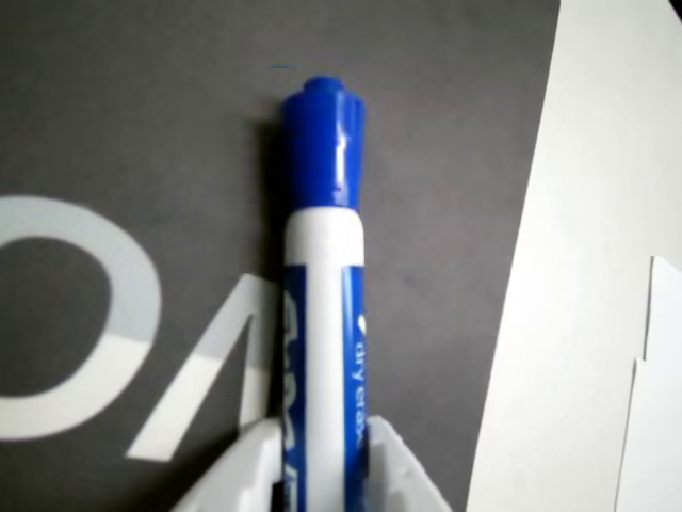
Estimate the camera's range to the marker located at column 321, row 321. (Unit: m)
about 0.070 m
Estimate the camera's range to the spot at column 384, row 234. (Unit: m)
about 0.090 m
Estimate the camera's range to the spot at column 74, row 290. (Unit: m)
about 0.061 m
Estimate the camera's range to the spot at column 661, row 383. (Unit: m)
about 0.162 m
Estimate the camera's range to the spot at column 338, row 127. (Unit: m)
about 0.072 m
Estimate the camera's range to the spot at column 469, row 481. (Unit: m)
about 0.104 m
